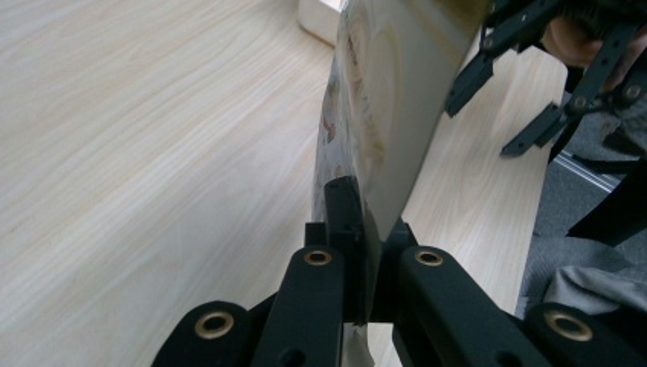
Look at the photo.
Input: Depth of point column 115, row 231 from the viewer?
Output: 24.0 centimeters, roughly.
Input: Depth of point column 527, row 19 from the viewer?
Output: 19.6 centimeters, roughly.
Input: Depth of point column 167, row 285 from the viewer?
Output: 22.9 centimeters, roughly.
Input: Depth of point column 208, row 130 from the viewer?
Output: 30.1 centimeters, roughly.
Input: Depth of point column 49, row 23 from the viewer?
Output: 32.8 centimeters, roughly.
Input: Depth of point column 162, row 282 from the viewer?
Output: 22.9 centimeters, roughly.
